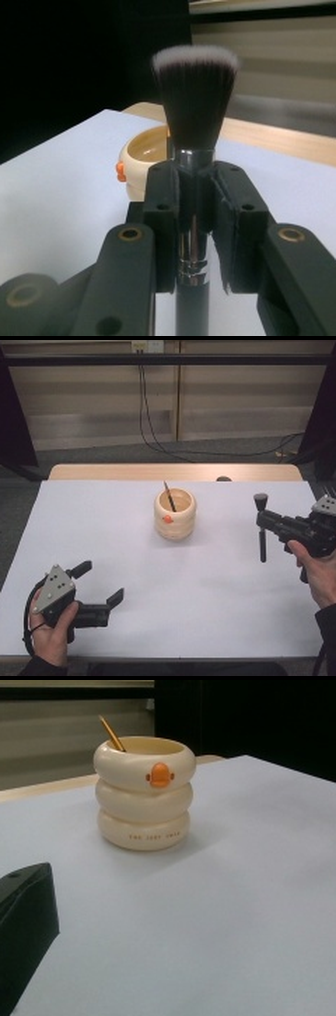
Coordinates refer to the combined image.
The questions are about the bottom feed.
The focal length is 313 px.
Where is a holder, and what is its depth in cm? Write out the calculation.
Location: (146, 793)
Edge pixels: (95, 793), (192, 793)
Apparent size = 192 - 95 = 97 px
True size ≈ 9.7 cm
Distance = focal length × true size / apparent size = 313 × 9.7 / 97 = 31.3 cm
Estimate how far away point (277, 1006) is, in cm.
18.6
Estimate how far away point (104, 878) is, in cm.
28.2
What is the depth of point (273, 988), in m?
0.20
